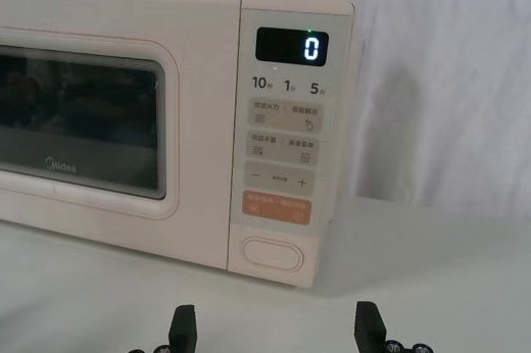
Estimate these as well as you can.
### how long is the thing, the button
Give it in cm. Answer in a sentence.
The true length of the button, not its pixel size, is 5.6 centimeters.

